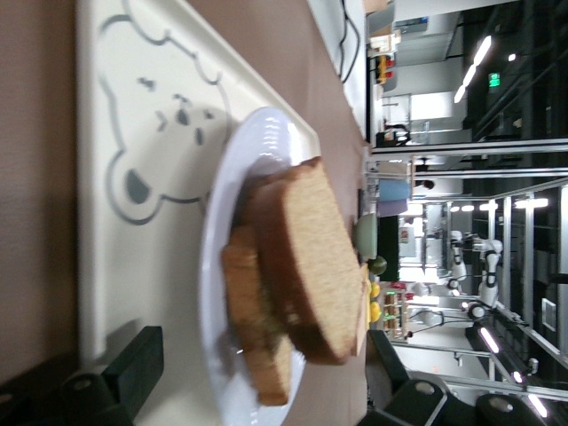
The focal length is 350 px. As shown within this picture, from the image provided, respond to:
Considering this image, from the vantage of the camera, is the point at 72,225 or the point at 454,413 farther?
the point at 72,225

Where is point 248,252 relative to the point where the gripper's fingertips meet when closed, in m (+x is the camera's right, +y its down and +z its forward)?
(-0.008, -0.045, 0.002)

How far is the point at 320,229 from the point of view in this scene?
0.691ft

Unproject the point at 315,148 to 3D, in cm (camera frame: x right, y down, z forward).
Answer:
(3.9, -9.3, 46.8)

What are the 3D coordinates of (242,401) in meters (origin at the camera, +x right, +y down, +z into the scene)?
(-0.024, 0.102, 0.188)

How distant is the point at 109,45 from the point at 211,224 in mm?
85

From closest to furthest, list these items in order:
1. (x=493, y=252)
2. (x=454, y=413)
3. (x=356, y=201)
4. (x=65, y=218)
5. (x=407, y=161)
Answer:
(x=454, y=413), (x=65, y=218), (x=356, y=201), (x=407, y=161), (x=493, y=252)

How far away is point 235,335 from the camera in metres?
0.18

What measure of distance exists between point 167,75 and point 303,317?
0.14 metres

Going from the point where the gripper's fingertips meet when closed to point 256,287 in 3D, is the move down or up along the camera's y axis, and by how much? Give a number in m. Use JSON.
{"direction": "up", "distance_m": 0.028}

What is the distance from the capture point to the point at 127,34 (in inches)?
5.91

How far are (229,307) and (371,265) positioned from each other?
1058mm

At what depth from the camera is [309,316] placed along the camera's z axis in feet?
0.54

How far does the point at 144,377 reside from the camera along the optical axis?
0.435ft

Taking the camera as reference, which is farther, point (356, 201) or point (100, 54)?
point (356, 201)

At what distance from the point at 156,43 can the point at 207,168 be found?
73 mm

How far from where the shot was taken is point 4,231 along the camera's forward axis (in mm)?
104

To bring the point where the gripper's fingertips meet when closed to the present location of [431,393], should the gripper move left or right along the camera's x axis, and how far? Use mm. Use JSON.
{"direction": "right", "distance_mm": 54}

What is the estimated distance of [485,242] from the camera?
238.1 centimetres

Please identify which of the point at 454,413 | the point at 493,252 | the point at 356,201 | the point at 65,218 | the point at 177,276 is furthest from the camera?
the point at 493,252

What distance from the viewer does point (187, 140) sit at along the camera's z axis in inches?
7.63

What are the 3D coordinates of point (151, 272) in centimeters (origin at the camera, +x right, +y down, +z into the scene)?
(-6.5, 2.7, 16.5)

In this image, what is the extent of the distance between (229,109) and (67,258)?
15.4cm

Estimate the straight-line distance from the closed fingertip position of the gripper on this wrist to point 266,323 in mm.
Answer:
20

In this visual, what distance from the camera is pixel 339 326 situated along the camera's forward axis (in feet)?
0.64

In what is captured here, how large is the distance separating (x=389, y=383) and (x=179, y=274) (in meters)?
0.12

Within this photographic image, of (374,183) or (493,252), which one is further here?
(493,252)
